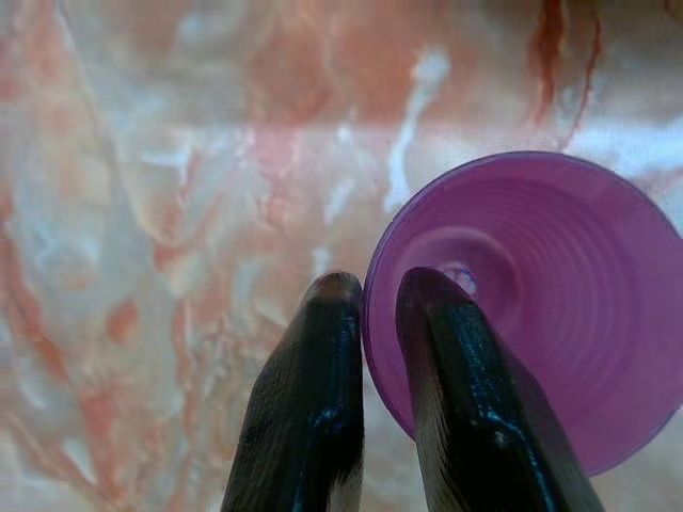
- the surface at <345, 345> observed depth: 3 inches
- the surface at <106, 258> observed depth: 10 inches
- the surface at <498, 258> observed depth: 6 inches
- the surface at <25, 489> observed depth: 10 inches
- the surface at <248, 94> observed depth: 9 inches
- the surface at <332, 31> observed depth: 8 inches
